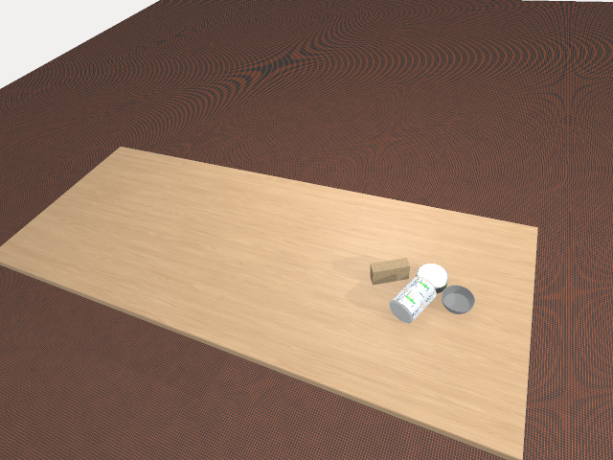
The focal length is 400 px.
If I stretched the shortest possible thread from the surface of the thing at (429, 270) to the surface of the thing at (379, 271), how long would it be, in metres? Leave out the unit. 0.019
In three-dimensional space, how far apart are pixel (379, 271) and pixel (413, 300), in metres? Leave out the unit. 0.130
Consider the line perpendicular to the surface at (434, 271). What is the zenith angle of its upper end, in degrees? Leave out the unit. 0
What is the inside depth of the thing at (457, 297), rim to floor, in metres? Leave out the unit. 0.025
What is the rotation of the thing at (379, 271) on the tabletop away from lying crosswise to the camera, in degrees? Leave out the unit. 7
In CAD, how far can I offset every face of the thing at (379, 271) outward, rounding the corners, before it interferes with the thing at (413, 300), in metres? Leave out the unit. 0.031
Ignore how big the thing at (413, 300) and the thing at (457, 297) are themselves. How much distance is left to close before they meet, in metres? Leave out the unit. 0.015
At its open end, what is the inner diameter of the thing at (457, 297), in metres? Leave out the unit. 0.081
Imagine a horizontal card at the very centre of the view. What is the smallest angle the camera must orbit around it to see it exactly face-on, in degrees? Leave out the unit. 44
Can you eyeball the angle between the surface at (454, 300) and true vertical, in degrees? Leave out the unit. 90
